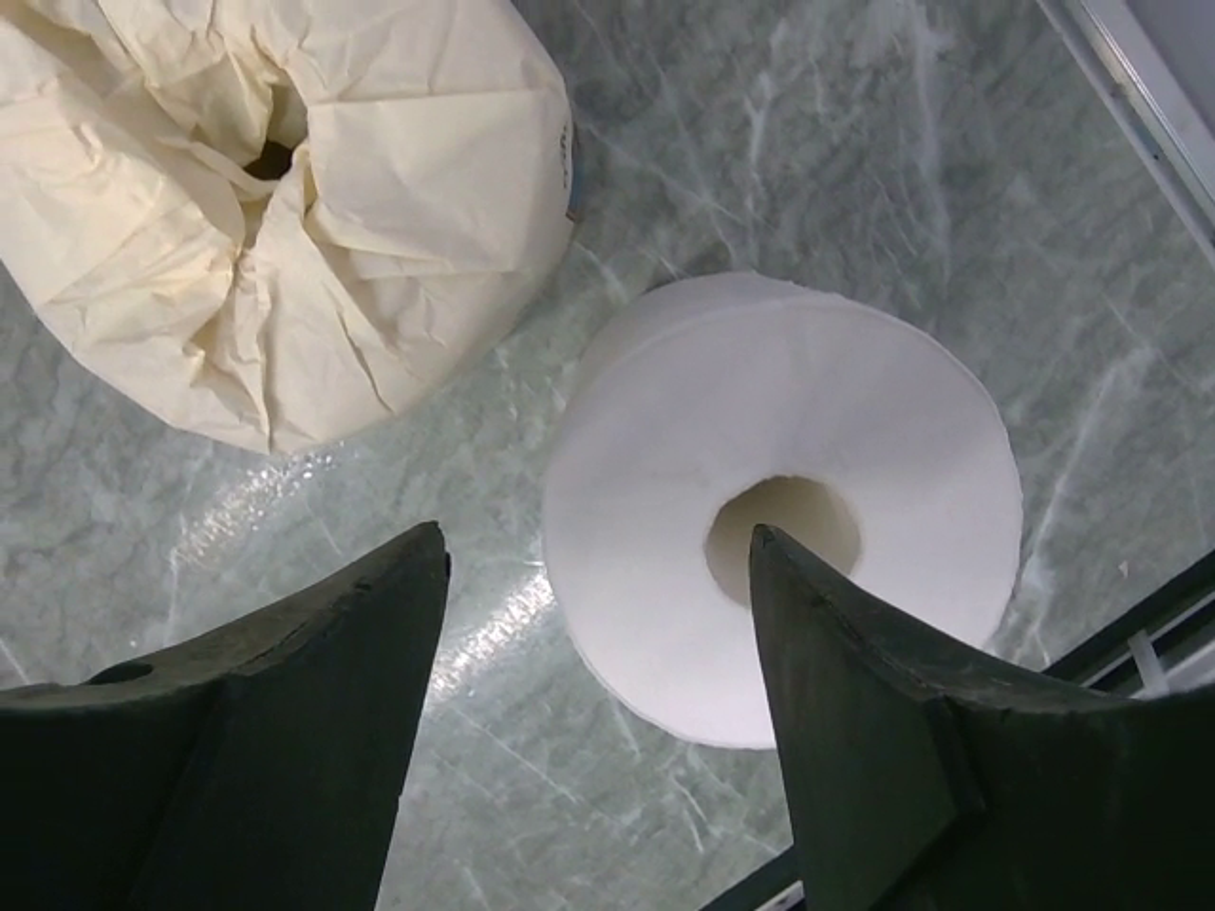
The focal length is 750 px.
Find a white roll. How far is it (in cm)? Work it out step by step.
Position in the image: (741, 399)
Edges: (556, 595), (983, 388)
Apparent size = √((983 − 556)² + (595 − 388)²) = 475 px
Actual size ≈ 10.3 cm
Depth = focal length × actual size ÷ apparent size = 750 × 10.3 ÷ 475 = 16.3 cm
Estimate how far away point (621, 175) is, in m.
0.24
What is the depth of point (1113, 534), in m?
0.28
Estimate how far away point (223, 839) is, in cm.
6.9
